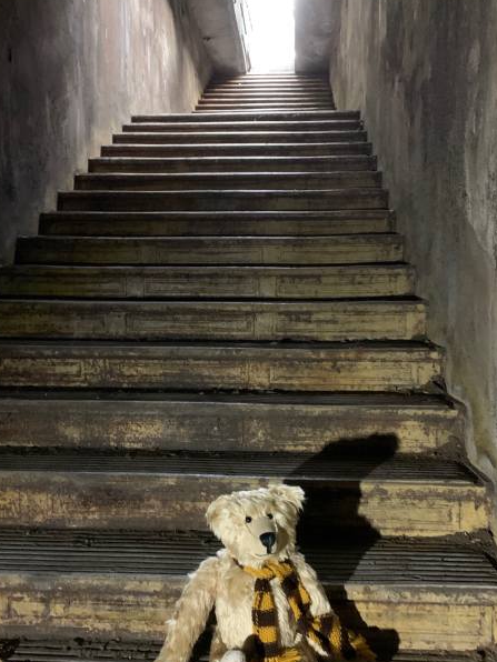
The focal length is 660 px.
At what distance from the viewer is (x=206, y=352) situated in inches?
110

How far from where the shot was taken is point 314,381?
2.74m

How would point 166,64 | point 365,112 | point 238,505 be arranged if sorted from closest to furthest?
point 238,505 < point 365,112 < point 166,64

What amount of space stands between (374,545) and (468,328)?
85 cm

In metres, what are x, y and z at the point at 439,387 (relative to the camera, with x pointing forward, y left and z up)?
(2.70, -0.77, -0.23)

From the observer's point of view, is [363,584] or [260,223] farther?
[260,223]

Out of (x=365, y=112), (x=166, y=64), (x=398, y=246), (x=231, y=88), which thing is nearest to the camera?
(x=398, y=246)

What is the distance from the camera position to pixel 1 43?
3.61 meters

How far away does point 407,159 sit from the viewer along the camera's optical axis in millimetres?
3541

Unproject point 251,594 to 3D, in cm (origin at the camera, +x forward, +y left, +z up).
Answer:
(162, -1, -66)

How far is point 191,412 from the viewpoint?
8.14 ft

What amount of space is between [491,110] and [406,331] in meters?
1.14

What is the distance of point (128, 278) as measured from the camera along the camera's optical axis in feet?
11.0

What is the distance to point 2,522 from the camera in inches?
86.3

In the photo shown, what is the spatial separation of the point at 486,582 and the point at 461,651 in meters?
0.20

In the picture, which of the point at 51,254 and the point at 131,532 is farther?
the point at 51,254

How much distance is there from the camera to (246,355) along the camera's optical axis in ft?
9.06

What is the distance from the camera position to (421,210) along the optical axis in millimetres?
3178

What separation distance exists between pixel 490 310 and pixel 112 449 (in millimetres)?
1429

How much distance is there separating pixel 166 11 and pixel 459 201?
23.7 ft

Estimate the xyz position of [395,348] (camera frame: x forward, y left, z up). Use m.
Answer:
(2.79, -0.61, -0.07)

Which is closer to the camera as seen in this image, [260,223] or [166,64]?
[260,223]

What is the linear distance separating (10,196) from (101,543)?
2344mm
